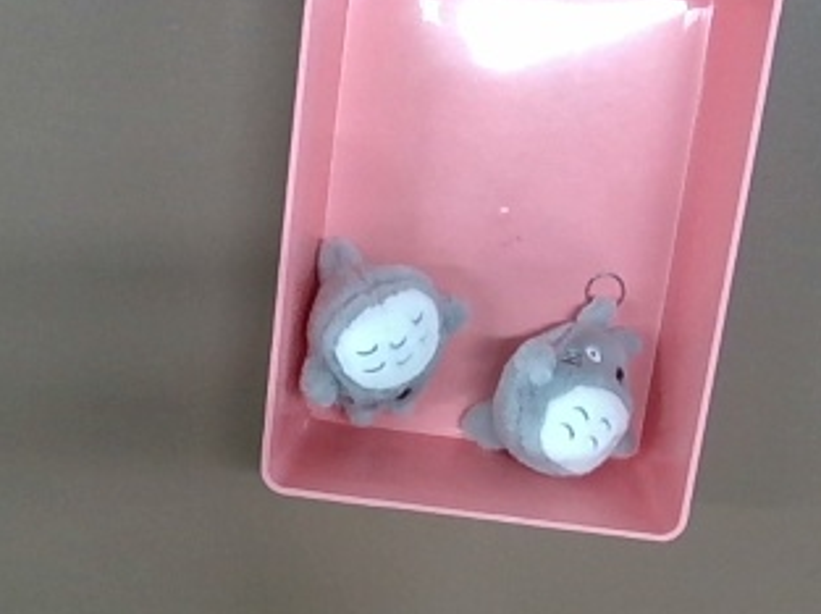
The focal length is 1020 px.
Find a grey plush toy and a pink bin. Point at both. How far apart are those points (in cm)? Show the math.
Grey plush toy: at (381, 324), depth ≈ 58.8 cm
Pink bin: at (528, 108), depth ≈ 62.3 cm
Offset in the image plane ≈ 15.8 cm
Depth offset = 62.3 - 58.8 = 3.5 cm
Distance = √(offset in the image plane² + depth offset²) = √(15.8² + 3.5²) = 16.2 cm
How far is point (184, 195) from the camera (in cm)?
64.3
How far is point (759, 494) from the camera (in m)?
0.67
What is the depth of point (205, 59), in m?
0.62
